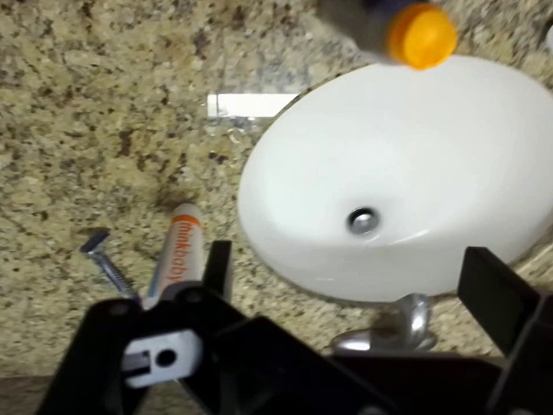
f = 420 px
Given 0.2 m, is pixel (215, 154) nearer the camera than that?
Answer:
no
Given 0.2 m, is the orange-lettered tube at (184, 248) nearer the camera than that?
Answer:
no
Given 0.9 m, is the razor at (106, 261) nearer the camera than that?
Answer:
yes
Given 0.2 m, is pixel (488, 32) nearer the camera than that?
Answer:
no
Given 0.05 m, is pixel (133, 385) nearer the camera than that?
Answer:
no
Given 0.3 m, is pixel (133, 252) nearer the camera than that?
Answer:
no
